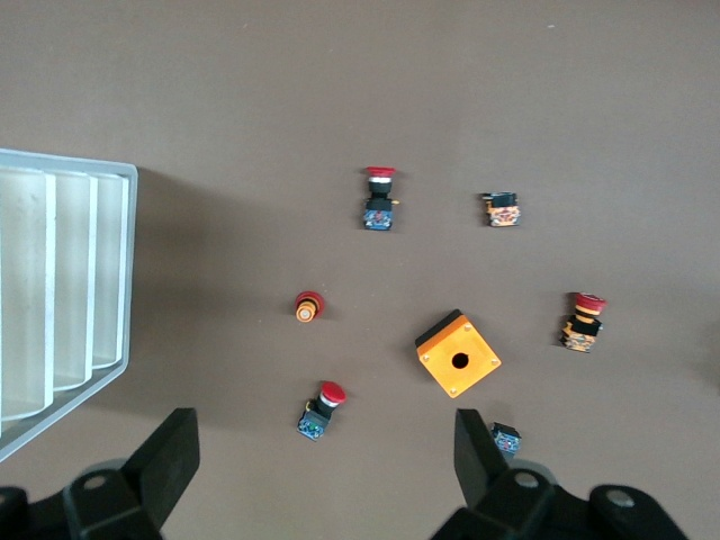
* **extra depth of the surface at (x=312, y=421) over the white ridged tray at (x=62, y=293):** 12.8 centimeters
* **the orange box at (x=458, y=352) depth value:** 54.3 centimeters
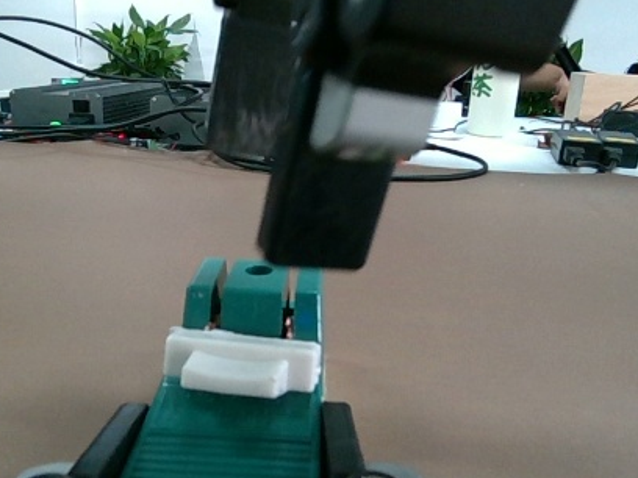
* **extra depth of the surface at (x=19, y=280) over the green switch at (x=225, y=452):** 16.4 centimeters
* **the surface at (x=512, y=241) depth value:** 40.2 centimeters
